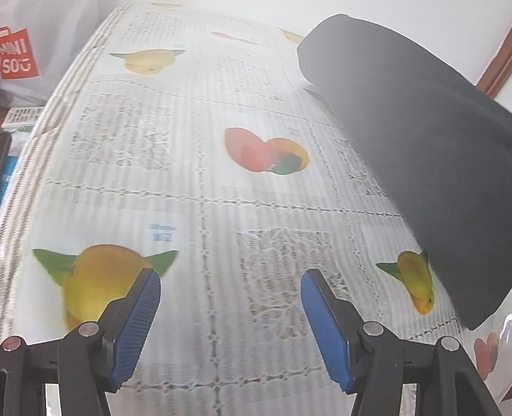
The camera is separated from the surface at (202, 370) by thirteen centimetres.
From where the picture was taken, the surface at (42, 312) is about eleven centimetres away.
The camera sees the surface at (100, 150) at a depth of eighteen centimetres.
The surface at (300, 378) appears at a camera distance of fourteen centimetres.
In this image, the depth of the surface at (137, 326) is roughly eight centimetres.
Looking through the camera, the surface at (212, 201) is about nineteen centimetres away.
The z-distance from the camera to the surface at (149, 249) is sixteen centimetres.
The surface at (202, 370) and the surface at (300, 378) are six centimetres apart.
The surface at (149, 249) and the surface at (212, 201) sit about six centimetres from each other.
